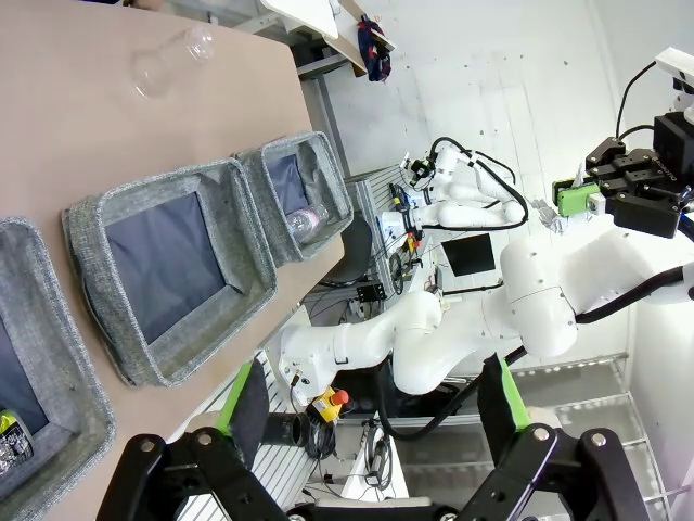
depth order the spot at x=485, y=242 vs the spot at x=334, y=36 - farther: the spot at x=485, y=242
depth order the spot at x=132, y=432 vs the spot at x=163, y=83 - farther: the spot at x=163, y=83
depth order the spot at x=526, y=58 vs the spot at x=408, y=217 - farther: the spot at x=526, y=58
